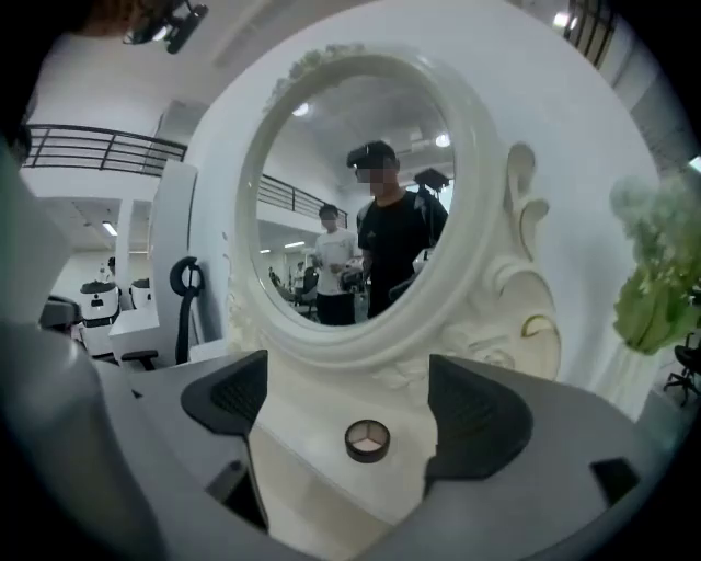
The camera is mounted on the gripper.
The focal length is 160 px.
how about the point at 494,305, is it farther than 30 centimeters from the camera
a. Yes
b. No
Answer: b.
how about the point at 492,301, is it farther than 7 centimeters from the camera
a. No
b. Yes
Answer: b.
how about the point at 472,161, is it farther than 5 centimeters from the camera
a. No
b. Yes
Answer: b.
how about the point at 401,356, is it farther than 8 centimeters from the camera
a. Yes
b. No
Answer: a.
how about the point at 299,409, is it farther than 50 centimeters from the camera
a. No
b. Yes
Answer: a.
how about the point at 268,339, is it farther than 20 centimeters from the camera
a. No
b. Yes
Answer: b.
